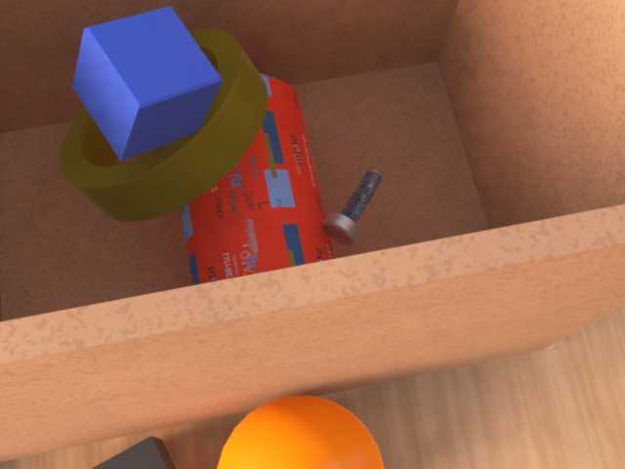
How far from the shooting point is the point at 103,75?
0.250 metres

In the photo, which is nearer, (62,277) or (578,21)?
(578,21)

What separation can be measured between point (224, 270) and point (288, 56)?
5.82 inches

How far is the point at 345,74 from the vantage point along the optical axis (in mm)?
444

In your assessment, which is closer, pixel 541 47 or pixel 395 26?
pixel 541 47

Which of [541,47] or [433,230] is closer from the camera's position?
[541,47]

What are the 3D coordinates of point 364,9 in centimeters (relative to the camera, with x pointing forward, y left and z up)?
(38.5, -2.8, 12.2)

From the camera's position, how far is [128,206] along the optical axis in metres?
0.305

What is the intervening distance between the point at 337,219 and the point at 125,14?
145 mm

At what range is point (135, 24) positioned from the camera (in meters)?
0.254

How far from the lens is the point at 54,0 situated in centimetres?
32.9

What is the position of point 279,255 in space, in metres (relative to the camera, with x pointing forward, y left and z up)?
(0.329, 0.015, -0.010)

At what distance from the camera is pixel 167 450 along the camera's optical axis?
0.372 meters

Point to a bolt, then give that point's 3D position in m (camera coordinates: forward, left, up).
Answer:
(352, 211), at (0.349, -0.019, 0.011)

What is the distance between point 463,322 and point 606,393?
18.4 cm

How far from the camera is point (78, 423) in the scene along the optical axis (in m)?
0.292

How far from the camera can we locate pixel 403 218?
0.416m

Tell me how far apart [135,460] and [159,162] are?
0.149 meters
